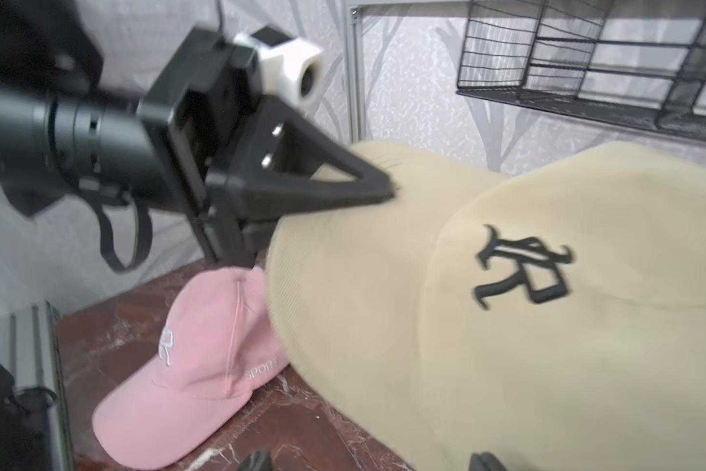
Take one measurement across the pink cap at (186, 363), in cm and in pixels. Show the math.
Physical size ≈ 12.4 cm
Edge pixels: (160, 335), (234, 414)
Apparent size = √((234 − 160)² + (414 − 335)²) = 108 px
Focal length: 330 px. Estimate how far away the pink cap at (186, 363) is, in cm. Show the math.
Depth = focal length × physical size / apparent size = 330 × 12.4 / 108 = 37.9 cm
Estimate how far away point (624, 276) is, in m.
0.13
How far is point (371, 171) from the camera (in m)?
0.18
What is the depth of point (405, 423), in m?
0.15
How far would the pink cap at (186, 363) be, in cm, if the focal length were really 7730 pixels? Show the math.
Depth = focal length × physical size / apparent size = 7730 × 12.4 / 108 = 887.5 cm
